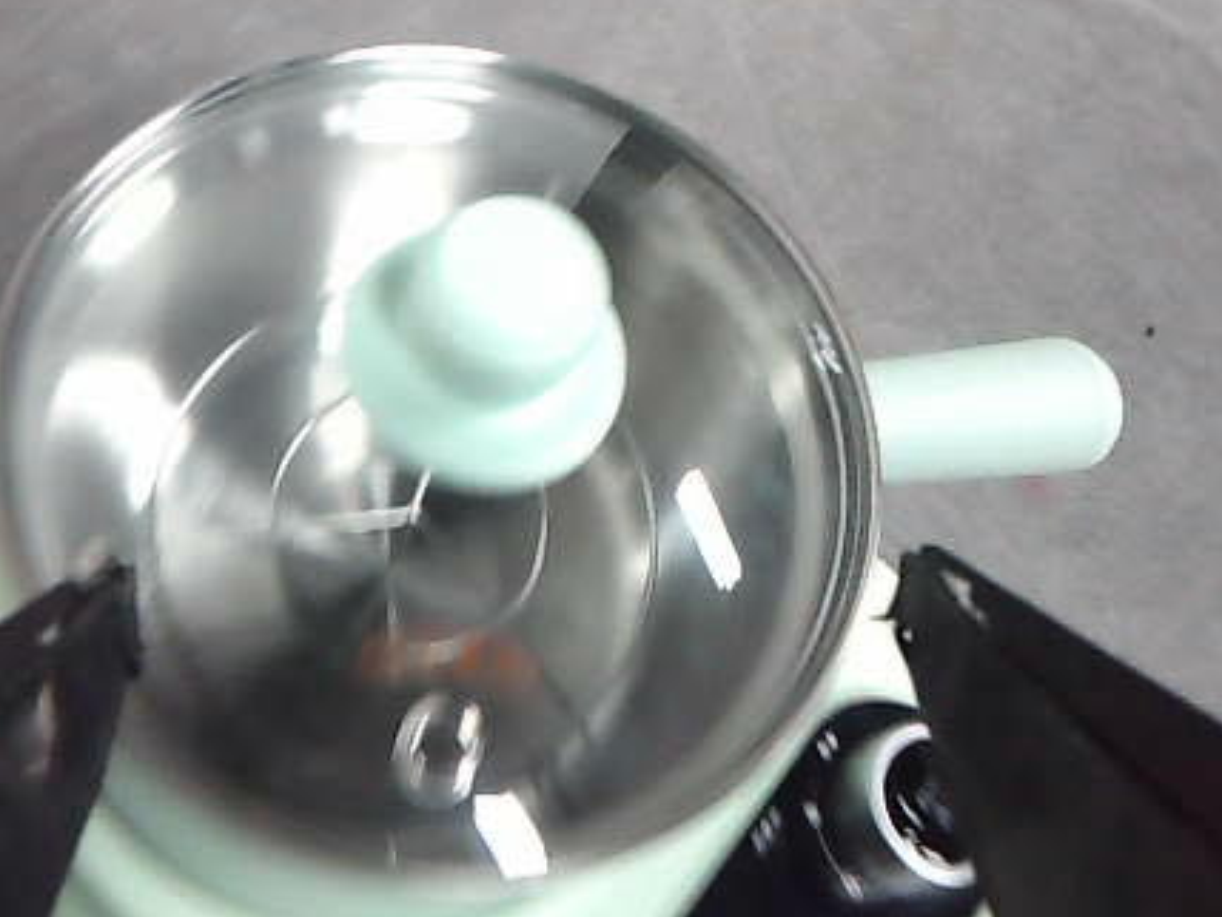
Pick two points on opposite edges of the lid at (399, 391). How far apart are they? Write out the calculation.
Actual size ~ 15.2 cm
Edges: (221, 89), (658, 829)
Size in pixels = sqrt((658 - 221)**2 + (829 - 89)**2) = 859 px
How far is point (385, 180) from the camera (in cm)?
26.9
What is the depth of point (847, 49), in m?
0.513
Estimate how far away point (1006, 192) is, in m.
0.493
